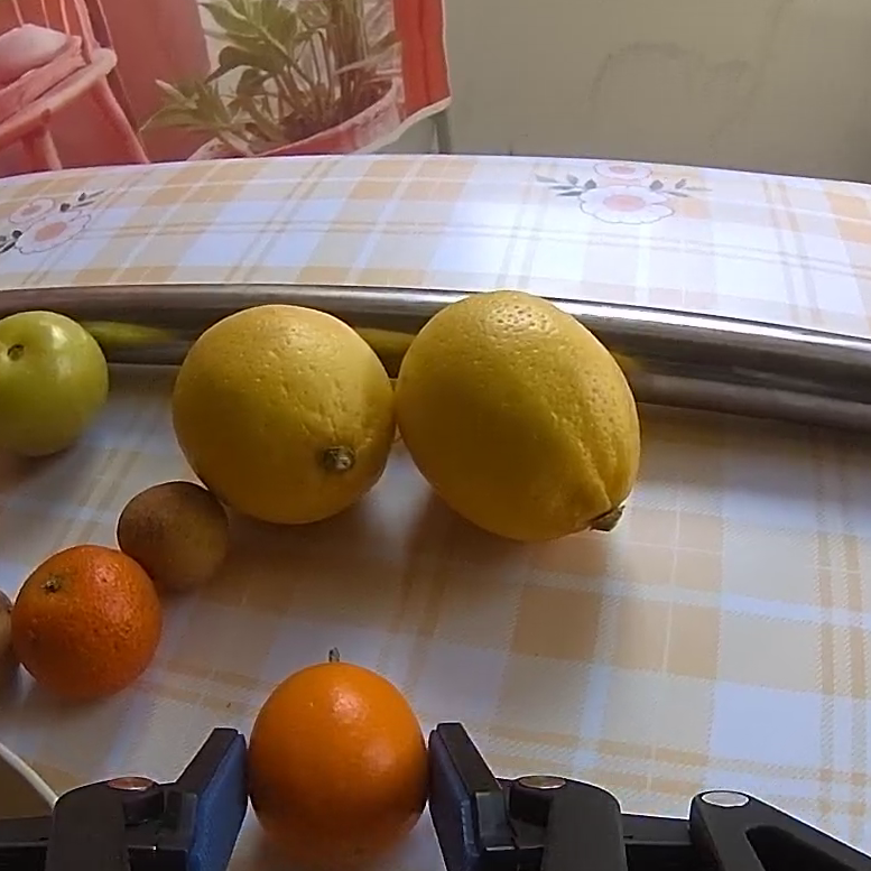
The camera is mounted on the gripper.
The small orange at pixel (85,613) vs the lemon at pixel (516,410): smaller in real life is the small orange.
to get centred horizontally in the frame, the green apple at pixel (36,374) needs to go right.
For the green apple at pixel (36,374) to end up where the small orange at pixel (85,613) is, the camera-frame move is 0.033 meters to the right, 0.068 meters down and 0.051 meters back.
Since the green apple at pixel (36,374) won't move, the lemon at pixel (516,410) must go to the left in the image to meet it.
Sliding the lemon at pixel (516,410) over to the small orange at pixel (85,613) would move it in the image in this vertical direction: down.
